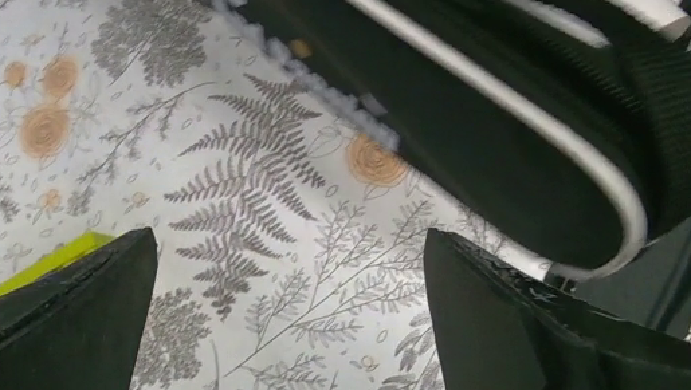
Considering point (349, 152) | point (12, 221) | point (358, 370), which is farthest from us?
point (12, 221)

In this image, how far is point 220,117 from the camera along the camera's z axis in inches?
14.68

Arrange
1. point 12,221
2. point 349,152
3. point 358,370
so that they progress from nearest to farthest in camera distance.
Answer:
point 358,370, point 349,152, point 12,221

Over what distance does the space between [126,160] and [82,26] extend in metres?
0.114

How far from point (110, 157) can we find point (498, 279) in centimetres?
33.2

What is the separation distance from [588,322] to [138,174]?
33.3 centimetres

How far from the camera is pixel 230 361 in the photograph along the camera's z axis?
0.342 meters

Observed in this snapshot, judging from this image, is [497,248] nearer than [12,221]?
Yes

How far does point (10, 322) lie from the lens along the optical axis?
0.081 meters

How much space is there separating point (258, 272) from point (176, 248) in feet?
0.185

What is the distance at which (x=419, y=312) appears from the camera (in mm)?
333

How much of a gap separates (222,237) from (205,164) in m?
0.050

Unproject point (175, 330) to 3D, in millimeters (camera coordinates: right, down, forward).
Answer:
(-105, 83, 350)

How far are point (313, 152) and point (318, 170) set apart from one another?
0.013 metres

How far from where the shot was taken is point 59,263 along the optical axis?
1.105 ft

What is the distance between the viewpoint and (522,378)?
3.52 inches

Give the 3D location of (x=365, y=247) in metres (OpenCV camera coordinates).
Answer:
(0.011, 0.030, 0.344)

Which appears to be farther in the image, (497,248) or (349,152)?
(349,152)

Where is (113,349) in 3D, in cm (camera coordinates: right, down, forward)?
(-4.9, 3.2, 11.8)

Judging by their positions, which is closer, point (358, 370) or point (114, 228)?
point (358, 370)

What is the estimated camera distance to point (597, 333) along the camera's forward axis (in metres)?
0.086

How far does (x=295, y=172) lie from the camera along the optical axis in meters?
0.359

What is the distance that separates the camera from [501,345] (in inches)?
3.87
